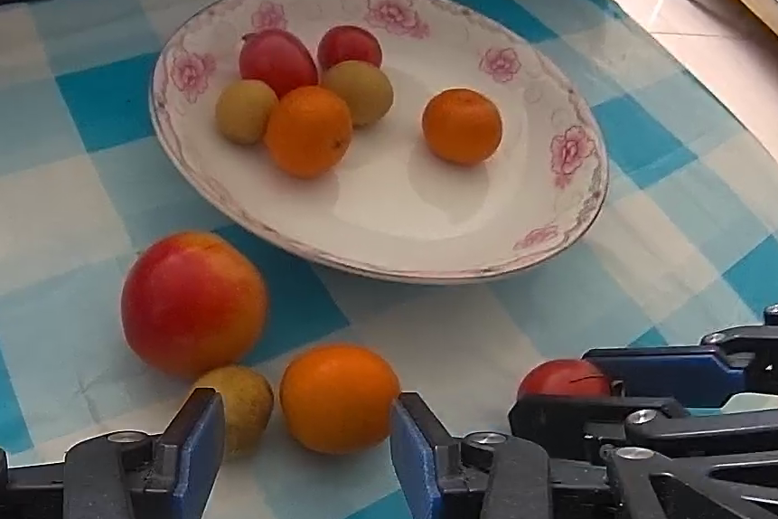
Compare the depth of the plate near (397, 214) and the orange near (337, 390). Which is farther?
Seen from the camera, of the plate near (397, 214) and the orange near (337, 390) the further one is the plate.
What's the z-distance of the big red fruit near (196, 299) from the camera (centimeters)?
From the viewpoint of this photo, the big red fruit near (196, 299) is 18.3 cm away.
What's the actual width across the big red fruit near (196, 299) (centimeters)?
To fit around the big red fruit near (196, 299), the fingers should spread 4.0 cm.
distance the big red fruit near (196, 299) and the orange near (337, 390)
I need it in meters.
Going straight from the big red fruit near (196, 299) to the orange near (337, 390) covers 0.045 m.
